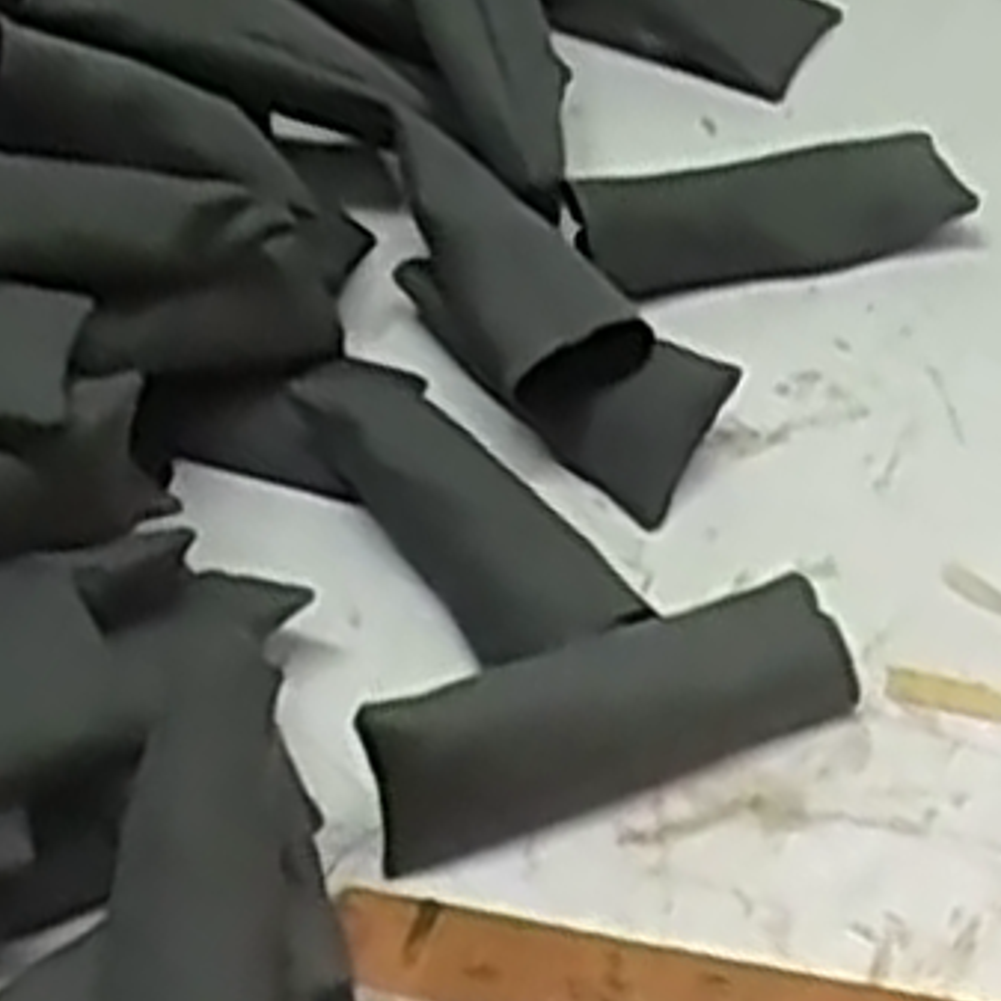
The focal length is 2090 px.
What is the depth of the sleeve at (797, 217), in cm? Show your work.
Endpoints: (579, 248), (971, 190)
Physical size ≈ 10.6 cm
Apparent size = √((971 - 579)² + (248 - 190)²) = 396 px
Depth = focal length × physical size / apparent size = 2090 × 10.6 / 396 = 55.9 cm
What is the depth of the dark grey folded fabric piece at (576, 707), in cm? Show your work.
Endpoints: (378, 793), (847, 646)
Physical size ≈ 10.6 cm
Apparent size = √((847 - 378)² + (793 - 646)²) = 491 px
Depth = focal length × physical size / apparent size = 2090 × 10.6 / 491 = 45.1 cm
